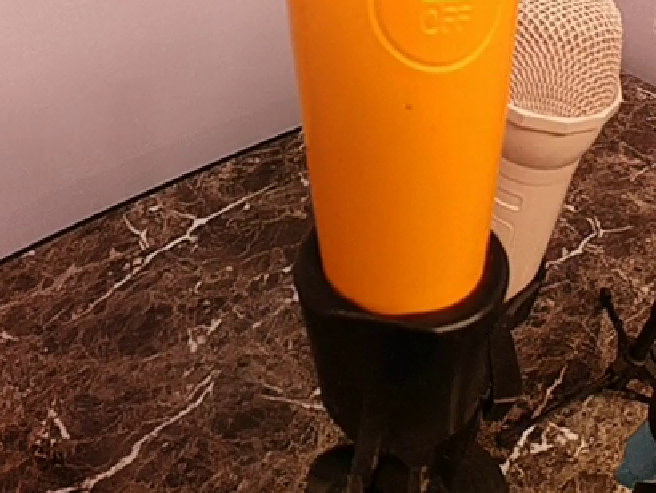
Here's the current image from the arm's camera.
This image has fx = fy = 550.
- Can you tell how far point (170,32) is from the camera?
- Around 58 centimetres.
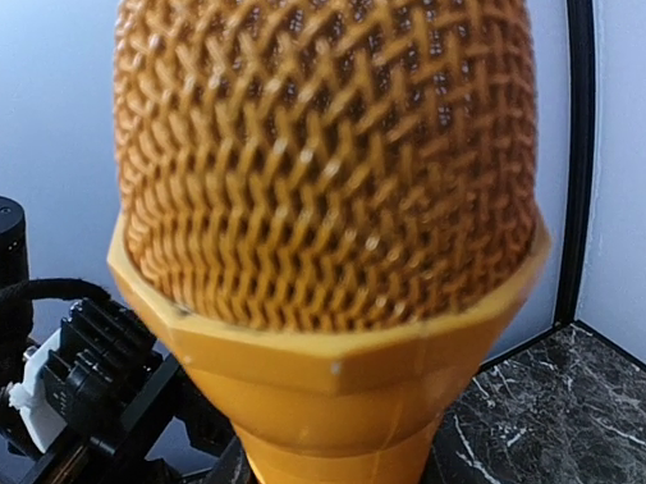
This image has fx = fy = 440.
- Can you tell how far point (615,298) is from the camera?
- Around 61 centimetres.
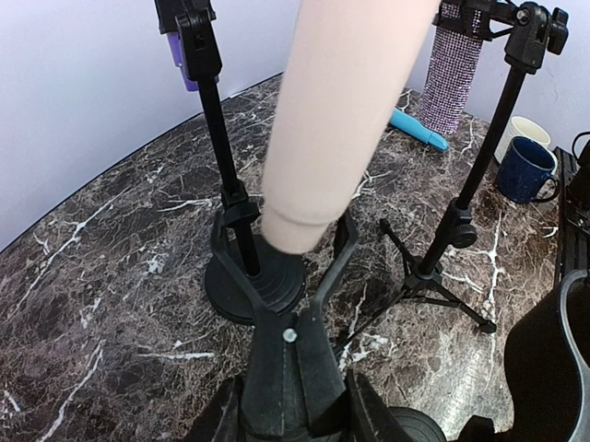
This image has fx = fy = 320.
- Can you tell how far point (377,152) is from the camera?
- Around 52 centimetres.
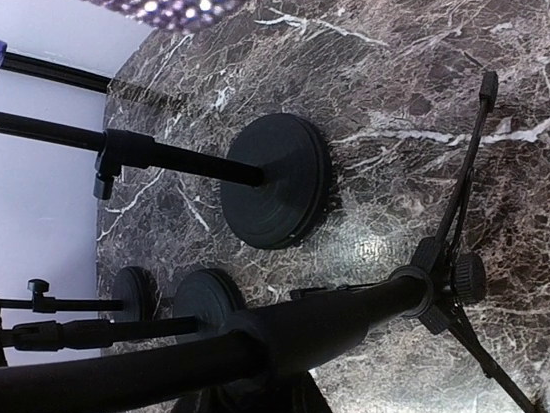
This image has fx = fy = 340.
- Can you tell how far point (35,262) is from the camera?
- Around 54 centimetres.
